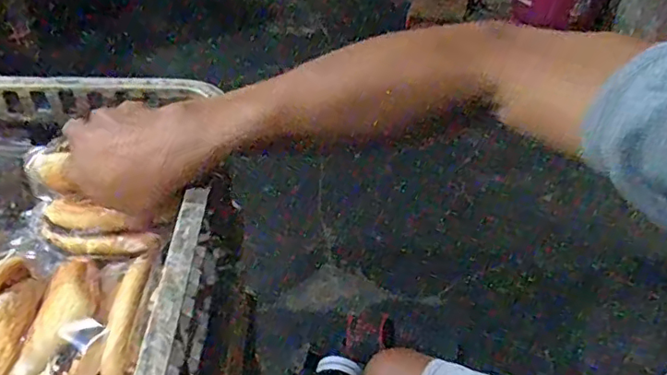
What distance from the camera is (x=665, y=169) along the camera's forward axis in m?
0.29

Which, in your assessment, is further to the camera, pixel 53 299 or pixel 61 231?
pixel 61 231

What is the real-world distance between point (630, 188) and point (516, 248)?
0.08 metres

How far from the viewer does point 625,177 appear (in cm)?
30.2

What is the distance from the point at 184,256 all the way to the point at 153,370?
0.247 feet

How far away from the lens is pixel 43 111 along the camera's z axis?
48.0cm

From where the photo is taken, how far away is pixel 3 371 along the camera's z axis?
339 mm

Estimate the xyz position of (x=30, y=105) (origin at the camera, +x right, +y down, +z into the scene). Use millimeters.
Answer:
(-266, -72, 478)

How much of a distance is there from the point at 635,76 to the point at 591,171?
52 mm

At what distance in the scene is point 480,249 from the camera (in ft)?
1.19

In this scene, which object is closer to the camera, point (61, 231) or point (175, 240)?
point (175, 240)

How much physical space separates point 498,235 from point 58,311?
29.3 centimetres

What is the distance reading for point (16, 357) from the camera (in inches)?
13.53

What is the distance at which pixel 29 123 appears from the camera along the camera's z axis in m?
0.49

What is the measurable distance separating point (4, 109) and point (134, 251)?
6.88 inches

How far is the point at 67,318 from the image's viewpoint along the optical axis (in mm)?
358

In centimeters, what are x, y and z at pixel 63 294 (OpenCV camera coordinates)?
(-18.4, 7.3, 36.6)

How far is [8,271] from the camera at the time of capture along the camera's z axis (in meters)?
0.39

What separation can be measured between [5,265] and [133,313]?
0.11 m

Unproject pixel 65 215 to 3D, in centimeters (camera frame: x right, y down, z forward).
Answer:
(-22.7, 2.4, 45.8)
